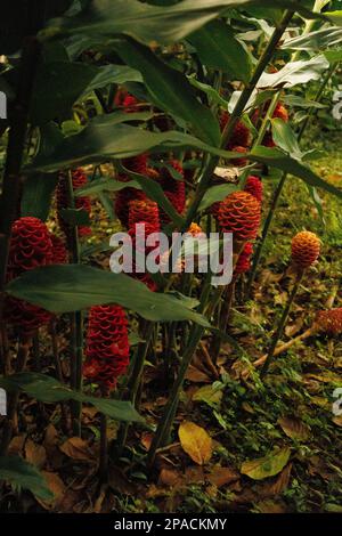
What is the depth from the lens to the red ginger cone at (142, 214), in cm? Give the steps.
Opposite edges: (147, 198), (147, 233)
Actual size across the view ≈ 6.6 cm
Size in the image = 233 − 198 = 35 px
Focal length ≈ 590 px
Distance = focal length × actual size ÷ size in the image = 590 × 6.6 ÷ 35 = 111.3 cm
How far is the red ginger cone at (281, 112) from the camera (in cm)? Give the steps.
Opposite edges: (280, 102), (274, 118)
Actual size across the view ≈ 4.1 cm
Size in the image = √((280 − 274)² + (118 − 102)²) = 17 px
Distance = focal length × actual size ÷ size in the image = 590 × 4.1 ÷ 17 = 142.3 cm
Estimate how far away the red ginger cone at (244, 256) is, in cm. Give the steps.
Opposite edges: (250, 242), (238, 274)
Actual size across the view ≈ 7.8 cm
Size in the image = √((250 − 238)² + (274 − 242)²) = 34 px
Distance = focal length × actual size ÷ size in the image = 590 × 7.8 ÷ 34 = 135.4 cm
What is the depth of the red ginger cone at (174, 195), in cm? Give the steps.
Opposite edges: (166, 167), (167, 223)
Actual size across the view ≈ 13.0 cm
Size in the image = √((167 − 166)² + (223 − 167)²) = 56 px
Distance = focal length × actual size ÷ size in the image = 590 × 13.0 ÷ 56 = 137.0 cm
